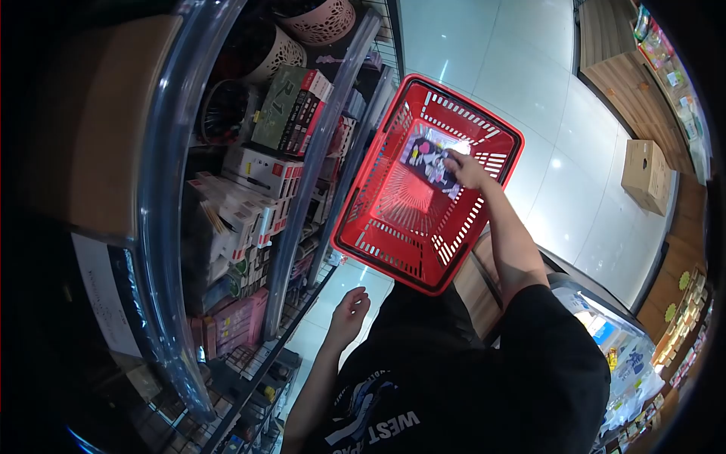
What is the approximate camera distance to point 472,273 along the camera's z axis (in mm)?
962

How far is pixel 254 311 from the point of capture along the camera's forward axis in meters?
0.506

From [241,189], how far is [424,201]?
556 mm

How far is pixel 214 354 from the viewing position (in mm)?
419

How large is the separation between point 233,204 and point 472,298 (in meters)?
0.877

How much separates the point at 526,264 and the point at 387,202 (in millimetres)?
522

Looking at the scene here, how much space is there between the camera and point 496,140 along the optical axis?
0.554 metres

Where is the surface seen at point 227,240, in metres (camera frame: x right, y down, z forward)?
(-0.212, 0.015, 0.313)

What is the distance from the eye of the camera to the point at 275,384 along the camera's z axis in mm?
1353

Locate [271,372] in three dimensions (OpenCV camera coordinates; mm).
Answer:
(-662, 993, 1309)

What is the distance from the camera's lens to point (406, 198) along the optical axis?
0.759m

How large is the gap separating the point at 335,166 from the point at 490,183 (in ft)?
1.516

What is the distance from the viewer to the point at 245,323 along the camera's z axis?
0.501m

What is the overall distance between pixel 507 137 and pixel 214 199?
2.308 feet

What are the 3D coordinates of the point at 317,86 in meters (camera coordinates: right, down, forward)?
(-0.079, -0.238, 0.326)

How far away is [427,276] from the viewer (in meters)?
0.612

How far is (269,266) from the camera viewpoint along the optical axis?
1.659 feet
